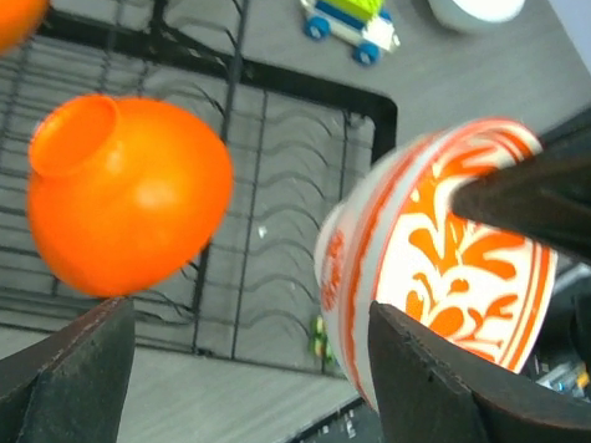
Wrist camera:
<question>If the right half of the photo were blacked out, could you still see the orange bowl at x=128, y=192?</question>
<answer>Yes</answer>
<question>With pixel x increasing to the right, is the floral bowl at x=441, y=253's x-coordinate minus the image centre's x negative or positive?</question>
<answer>Positive</answer>
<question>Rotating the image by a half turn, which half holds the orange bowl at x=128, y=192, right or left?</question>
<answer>Right</answer>
